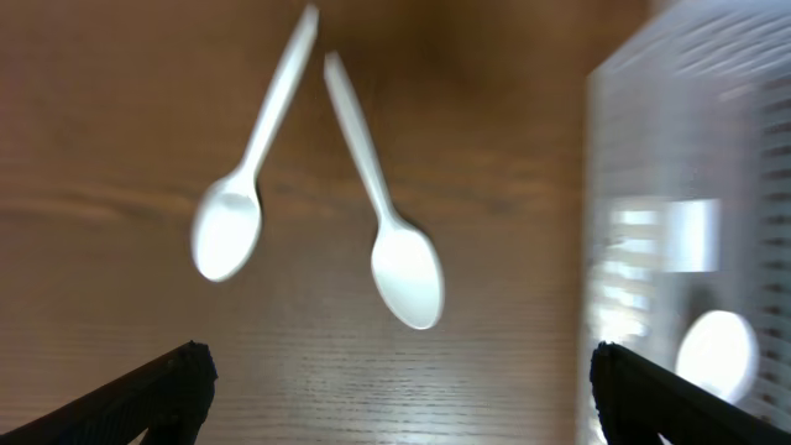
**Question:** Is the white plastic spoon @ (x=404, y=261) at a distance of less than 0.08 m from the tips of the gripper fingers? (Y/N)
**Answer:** N

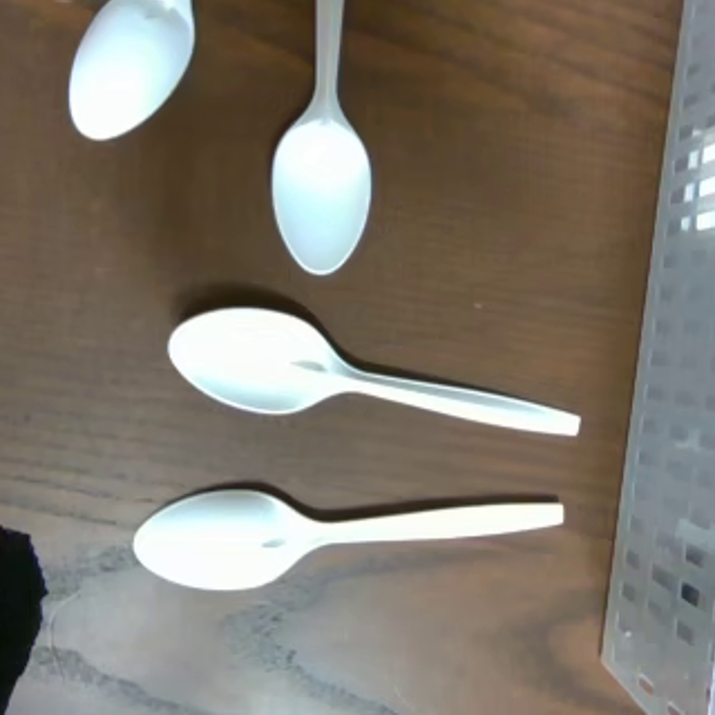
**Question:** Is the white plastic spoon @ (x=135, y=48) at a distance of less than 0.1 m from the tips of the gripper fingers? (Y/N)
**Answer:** N

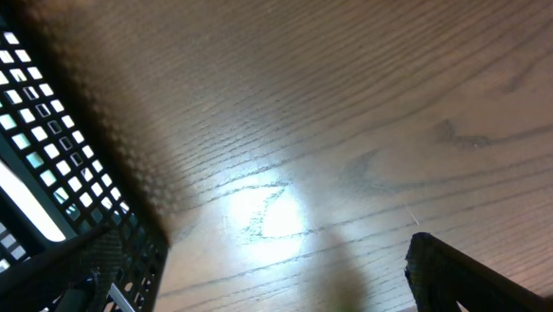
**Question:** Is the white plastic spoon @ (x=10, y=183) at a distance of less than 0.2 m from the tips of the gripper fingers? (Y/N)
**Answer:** N

